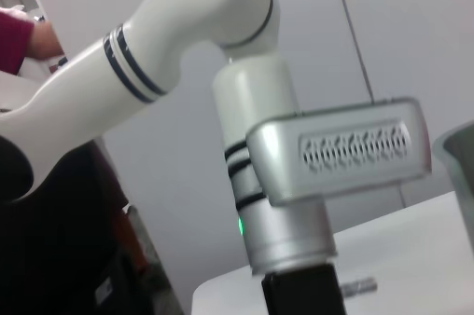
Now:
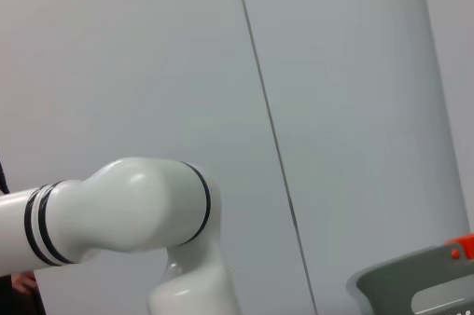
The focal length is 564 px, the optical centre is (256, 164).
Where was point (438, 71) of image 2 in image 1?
out of view
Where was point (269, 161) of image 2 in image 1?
[338, 25]
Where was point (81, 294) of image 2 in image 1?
[163, 175]
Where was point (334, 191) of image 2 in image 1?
[412, 51]
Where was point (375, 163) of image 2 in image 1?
[458, 14]
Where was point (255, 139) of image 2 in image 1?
[321, 1]
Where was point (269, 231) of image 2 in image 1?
[343, 100]
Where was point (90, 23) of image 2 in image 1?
out of view
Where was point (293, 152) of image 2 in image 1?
[364, 11]
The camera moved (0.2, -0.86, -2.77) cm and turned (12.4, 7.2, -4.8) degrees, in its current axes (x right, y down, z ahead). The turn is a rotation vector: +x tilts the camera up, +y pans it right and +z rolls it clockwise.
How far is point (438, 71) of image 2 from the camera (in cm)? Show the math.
Match in image 1: out of view, so can't triangulate
Estimated depth ≈ 85.6 cm
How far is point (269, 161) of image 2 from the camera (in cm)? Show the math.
Match in image 1: (338, 25)
Lens distortion: small
Corrected for the turn = (338, 25) rotated by (-12.4, -7.2, 4.8) degrees = (271, 155)
Parallax in y = 155 - 161 = -6 px, too small to triangulate
Estimated depth ≈ 85.3 cm
